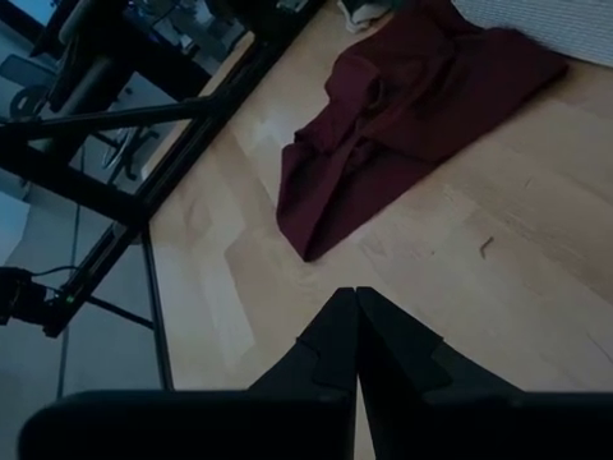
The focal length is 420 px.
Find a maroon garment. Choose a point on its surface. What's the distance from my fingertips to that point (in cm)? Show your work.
Where the fingertips would meet: pixel (356, 303), depth ≈ 10.9 cm
Maroon garment: pixel (437, 77), depth ≈ 33.9 cm
Forward = object depth - fingertip depth = 33.9 - 10.9 = 23.0 cm
Right of the fingertips ≈ 8.9 cm
Down from the fingertips ≈ -14.6 cm
Distance = sqrt(forward^2 + right^2 + down^2) = sqrt(23.0^2 + 8.9^2 + (-14.6)^2) = 28.7 cm
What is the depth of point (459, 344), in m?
0.254
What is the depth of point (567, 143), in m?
0.261
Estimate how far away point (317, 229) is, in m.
0.378
